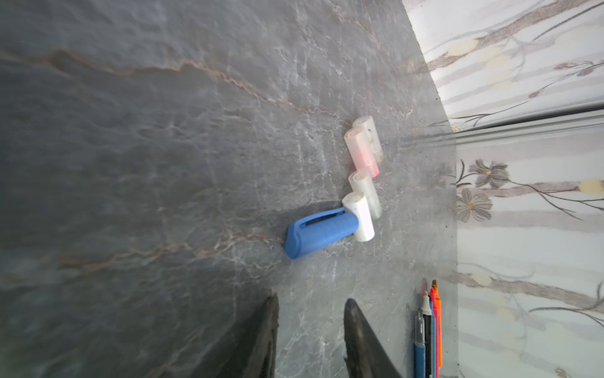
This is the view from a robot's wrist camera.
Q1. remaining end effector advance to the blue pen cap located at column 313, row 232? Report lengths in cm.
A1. 2.4 cm

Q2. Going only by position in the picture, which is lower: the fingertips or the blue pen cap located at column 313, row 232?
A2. the fingertips

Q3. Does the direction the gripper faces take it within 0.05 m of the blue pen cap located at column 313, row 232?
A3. yes

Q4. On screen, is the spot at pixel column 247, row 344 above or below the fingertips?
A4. below

